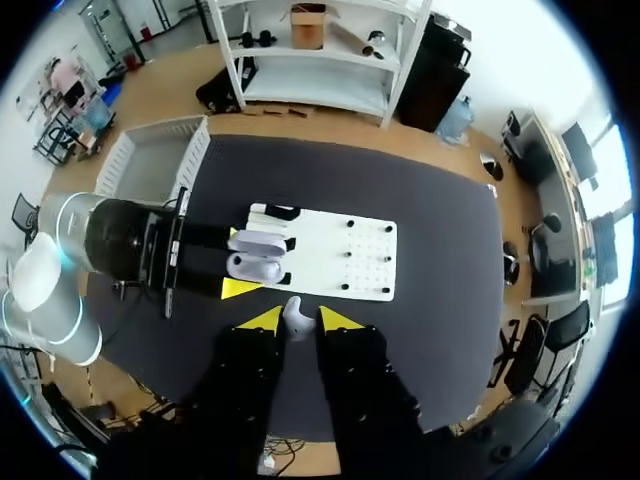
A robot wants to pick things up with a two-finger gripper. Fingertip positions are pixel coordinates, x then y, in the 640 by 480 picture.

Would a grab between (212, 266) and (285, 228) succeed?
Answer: Yes

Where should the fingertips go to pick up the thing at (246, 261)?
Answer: [[227, 287], [238, 224]]

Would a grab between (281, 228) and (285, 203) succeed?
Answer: Yes

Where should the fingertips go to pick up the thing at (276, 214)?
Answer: [[280, 226], [285, 205]]

